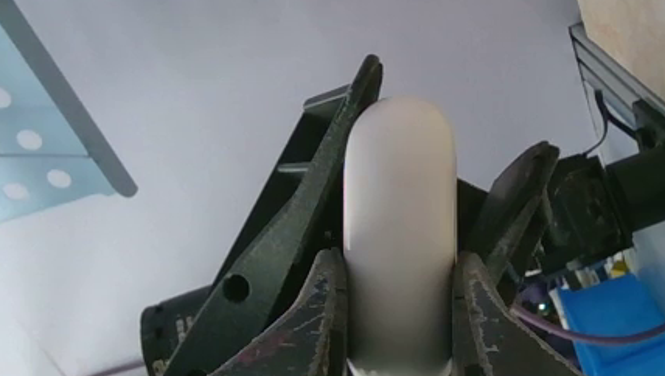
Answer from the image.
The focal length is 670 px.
How far away from the viewer does point (325,353) sit? Tell me briefly. The depth of point (325,353) is 9.0 centimetres.
How far away from the viewer does point (664,297) sit? Tell me briefly. The depth of point (664,297) is 79.9 centimetres.
How far away from the viewer does point (162,118) sit? Tell me briefly. The depth of point (162,118) is 84.9 centimetres.
